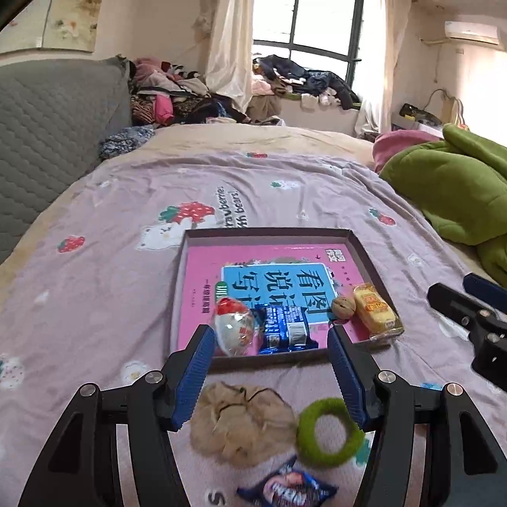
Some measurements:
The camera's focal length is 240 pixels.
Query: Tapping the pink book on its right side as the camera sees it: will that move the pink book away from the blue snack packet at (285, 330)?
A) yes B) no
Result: A)
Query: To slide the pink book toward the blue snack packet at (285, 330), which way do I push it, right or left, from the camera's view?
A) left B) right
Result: B)
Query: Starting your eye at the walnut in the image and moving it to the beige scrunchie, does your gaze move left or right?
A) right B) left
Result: B)
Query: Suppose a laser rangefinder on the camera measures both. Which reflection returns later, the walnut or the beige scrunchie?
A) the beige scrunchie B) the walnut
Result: B)
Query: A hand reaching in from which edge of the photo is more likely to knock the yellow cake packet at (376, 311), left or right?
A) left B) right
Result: B)
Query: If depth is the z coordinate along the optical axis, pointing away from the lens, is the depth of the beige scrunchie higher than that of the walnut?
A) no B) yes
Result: A)
